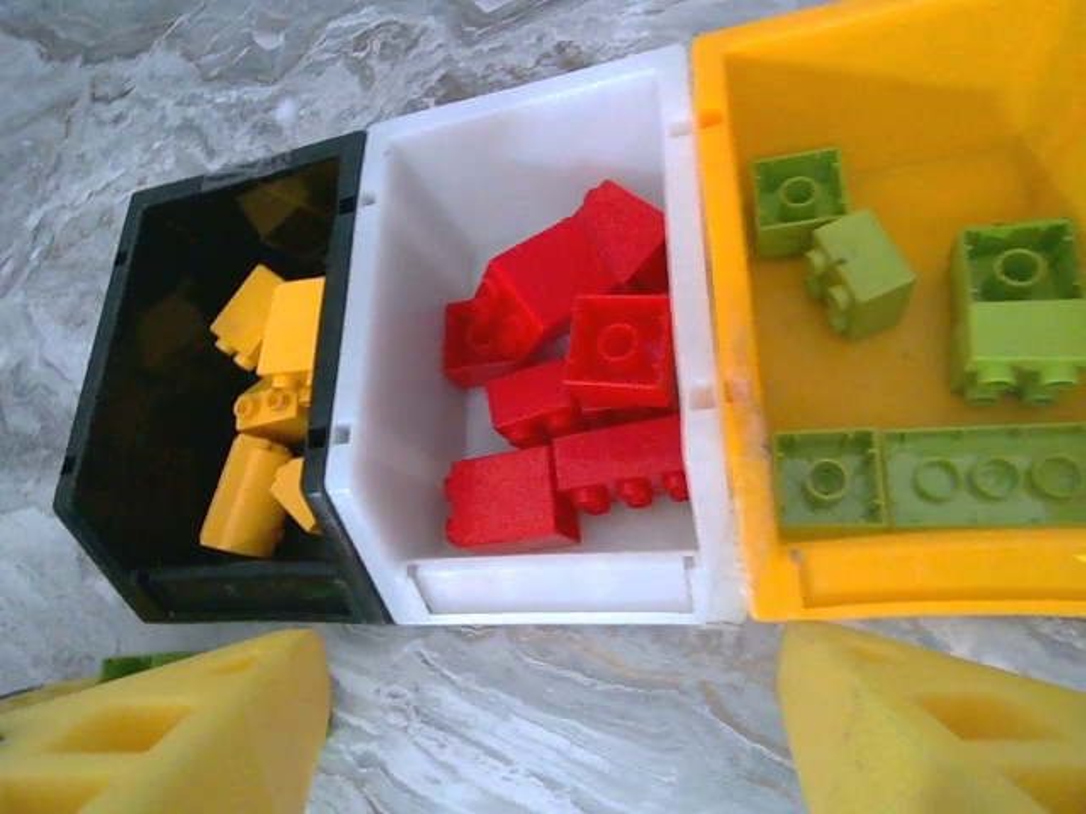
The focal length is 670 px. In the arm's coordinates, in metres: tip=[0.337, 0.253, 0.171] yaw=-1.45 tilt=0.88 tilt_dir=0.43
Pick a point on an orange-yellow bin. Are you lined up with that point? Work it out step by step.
Orange-yellow bin: at (730, 340)
Going straight down, the gripper lands at: (710, 666)
Error right in the picture ≈ 0.026 m
Error up in the picture ≈ 0.079 m
Picture right, in the arm's axes = (cos(yaw), sin(yaw)) = (cos(-1.45), sin(-1.45)) = (0.121, -0.993)
Picture up, in the arm's axes = (-sin(yaw), cos(yaw)) = (0.993, 0.121)
Move = error right · picture right + error up · picture up = 0.026 · (0.121, -0.993) + 0.079 · (0.993, 0.121) = (0.082, -0.016) m
Goal = tip + move = (0.337, 0.253) + (0.082, -0.016) = (0.419, 0.237) m
Distance to move = √(0.082² + (-0.016)²) = 0.084 m
Lined up (within 0.02 m)? 0.084 ≥ 0.02, so no
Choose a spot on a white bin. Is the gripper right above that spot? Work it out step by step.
White bin: at (365, 475)
Going straight down, the gripper lands at: (710, 666)
Error right in the picture ≈ -0.090 m
Error up in the picture ≈ 0.057 m
Picture right, in the arm's axes = (cos(yaw), sin(yaw)) = (cos(-1.45), sin(-1.45)) = (0.121, -0.993)
Picture up, in the arm's axes = (-sin(yaw), cos(yaw)) = (0.993, 0.121)
Move = error right · picture right + error up · picture up = -0.090 · (0.121, -0.993) + 0.057 · (0.993, 0.121) = (0.046, 0.096) m
Goal = tip + move = (0.337, 0.253) + (0.046, 0.096) = (0.383, 0.349) m
Distance to move = √(0.046² + 0.096²) = 0.106 m
Lined up (within 0.02 m)? 0.106 ≥ 0.02, so no
